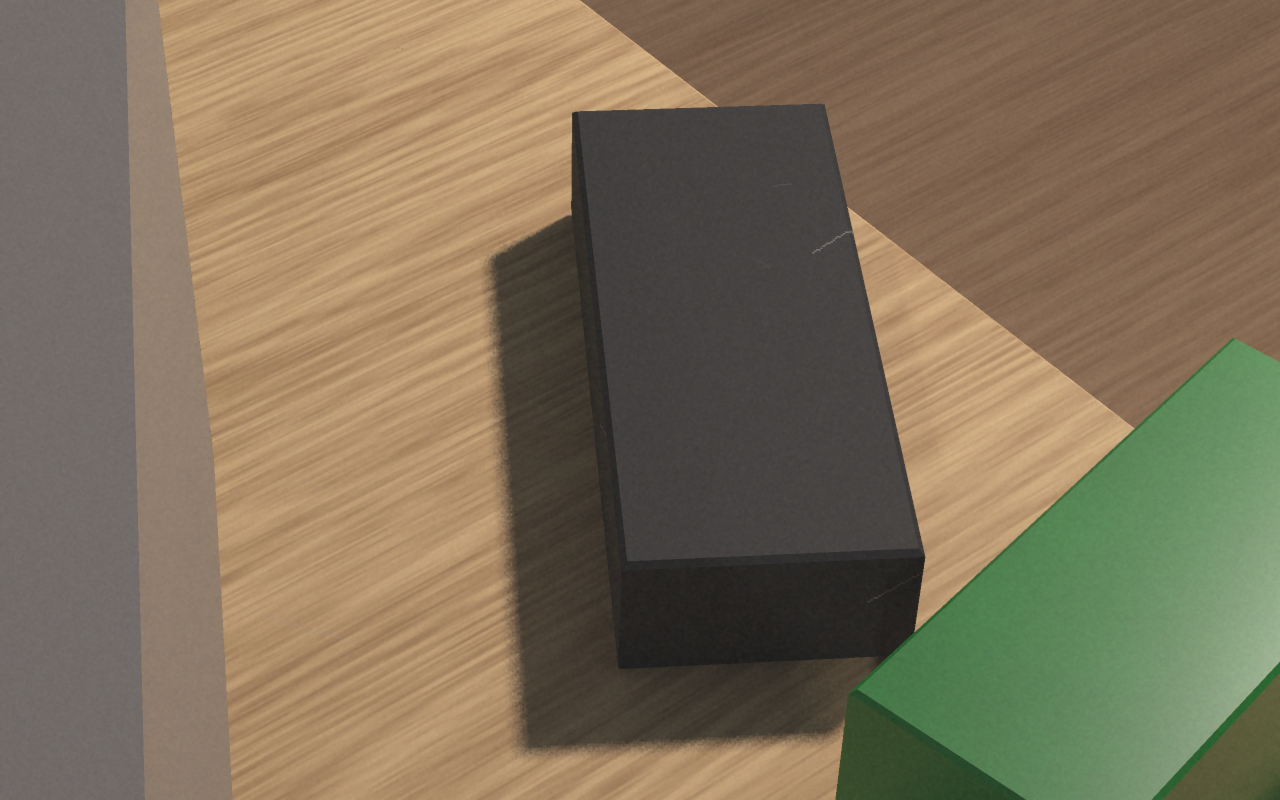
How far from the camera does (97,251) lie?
0.212 meters

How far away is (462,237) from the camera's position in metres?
0.401

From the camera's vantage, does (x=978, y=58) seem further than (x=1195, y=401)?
Yes

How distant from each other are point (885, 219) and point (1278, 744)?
143.9cm

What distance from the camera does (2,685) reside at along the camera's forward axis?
0.179 m

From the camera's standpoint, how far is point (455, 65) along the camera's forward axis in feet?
1.421

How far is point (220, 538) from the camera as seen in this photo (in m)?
0.354

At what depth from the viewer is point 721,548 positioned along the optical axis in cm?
32.7

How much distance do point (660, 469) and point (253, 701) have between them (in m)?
0.060

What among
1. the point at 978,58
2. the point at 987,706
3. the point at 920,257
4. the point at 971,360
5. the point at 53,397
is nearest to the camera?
the point at 53,397

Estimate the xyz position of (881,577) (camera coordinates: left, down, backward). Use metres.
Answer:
(-0.030, 0.022, -0.330)

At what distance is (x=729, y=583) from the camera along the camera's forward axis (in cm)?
32.8

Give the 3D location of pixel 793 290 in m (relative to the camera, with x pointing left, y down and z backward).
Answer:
(-0.021, -0.015, -0.363)

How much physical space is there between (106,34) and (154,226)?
0.026 m

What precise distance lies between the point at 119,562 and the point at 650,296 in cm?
18.0

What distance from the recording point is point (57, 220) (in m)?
0.215

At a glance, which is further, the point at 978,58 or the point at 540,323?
the point at 978,58
